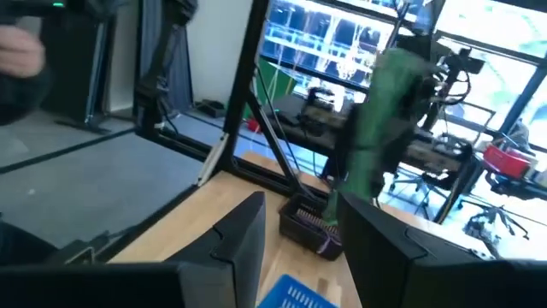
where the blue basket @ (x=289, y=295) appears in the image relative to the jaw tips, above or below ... below
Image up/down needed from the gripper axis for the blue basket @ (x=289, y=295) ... down
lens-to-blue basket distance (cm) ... 42
